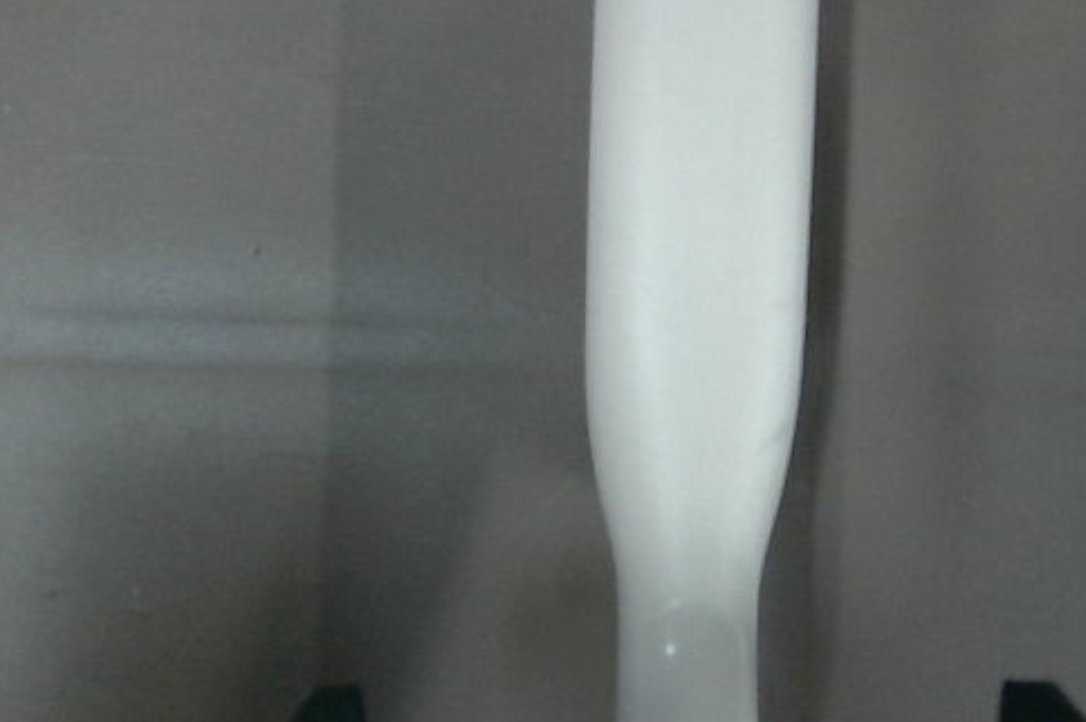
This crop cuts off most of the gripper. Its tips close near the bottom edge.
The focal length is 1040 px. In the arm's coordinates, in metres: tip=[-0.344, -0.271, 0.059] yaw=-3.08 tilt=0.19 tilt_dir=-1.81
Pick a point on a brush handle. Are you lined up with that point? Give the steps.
Brush handle: at (705, 10)
Going straight down, the gripper lands at: (678, 680)
Offset right in the picture ≈ 0.007 m
Offset up in the picture ≈ 0.113 m
Picture right, in the arm's axes = (cos(yaw), sin(yaw)) = (cos(-3.08), sin(-3.08)) = (-0.998, -0.062)
Picture up, in the arm's axes = (-sin(yaw), cos(yaw)) = (0.062, -0.998)
Move = offset right · picture right + offset up · picture up = 0.007 · (-0.998, -0.062) + 0.113 · (0.062, -0.998) = (0.000, -0.113) m
Goal = tip + move = (-0.344, -0.271) + (0.000, -0.113) = (-0.344, -0.384) m
Distance to move = √(0.000² + (-0.113)²) = 0.113 m
Lined up (within 0.02 m)? 0.113 ≥ 0.02, so no
